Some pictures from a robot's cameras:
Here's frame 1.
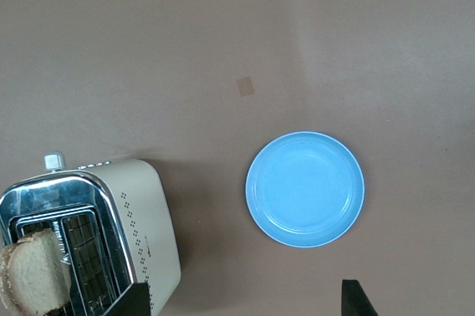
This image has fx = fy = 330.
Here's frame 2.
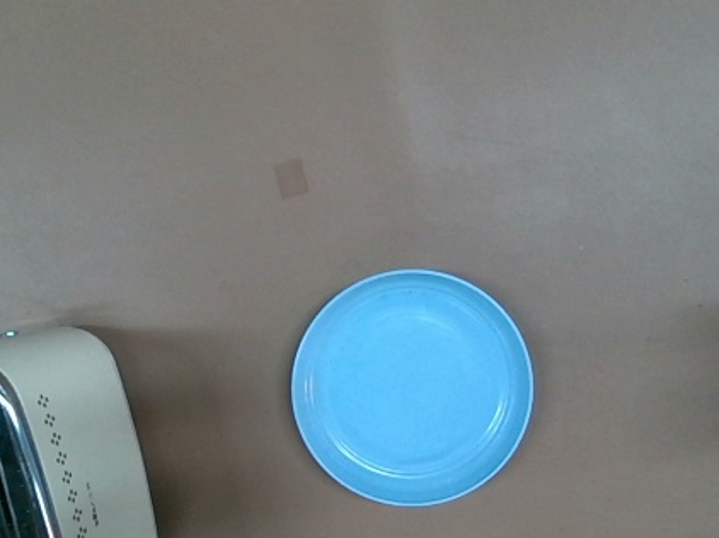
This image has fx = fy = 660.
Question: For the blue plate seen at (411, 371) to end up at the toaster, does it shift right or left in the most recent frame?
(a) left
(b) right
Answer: a

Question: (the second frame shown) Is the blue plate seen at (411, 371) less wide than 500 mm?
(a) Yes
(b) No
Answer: a

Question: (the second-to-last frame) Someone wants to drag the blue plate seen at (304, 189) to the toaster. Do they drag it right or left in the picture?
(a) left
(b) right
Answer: a

